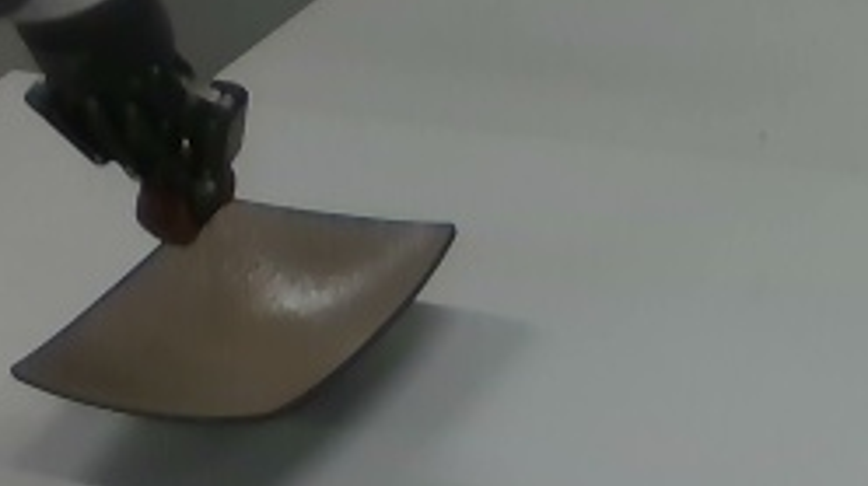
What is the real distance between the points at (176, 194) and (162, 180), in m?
0.017
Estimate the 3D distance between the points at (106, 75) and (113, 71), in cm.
0.4
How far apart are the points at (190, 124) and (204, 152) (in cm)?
2.5
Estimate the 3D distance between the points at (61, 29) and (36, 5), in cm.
2.5
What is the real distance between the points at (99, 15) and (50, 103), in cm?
11.4
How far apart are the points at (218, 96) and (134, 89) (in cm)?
4.6
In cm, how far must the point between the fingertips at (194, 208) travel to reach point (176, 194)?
1.5
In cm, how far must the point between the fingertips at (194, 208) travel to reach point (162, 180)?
2.5
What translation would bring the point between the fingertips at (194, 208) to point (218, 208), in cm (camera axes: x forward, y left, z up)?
-2.1, -1.9, -0.1
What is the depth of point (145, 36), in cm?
112.4
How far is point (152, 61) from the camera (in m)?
1.133
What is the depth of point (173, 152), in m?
1.181
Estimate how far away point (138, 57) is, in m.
1.125
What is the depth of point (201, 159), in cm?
118.5
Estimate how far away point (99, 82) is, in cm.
112.4
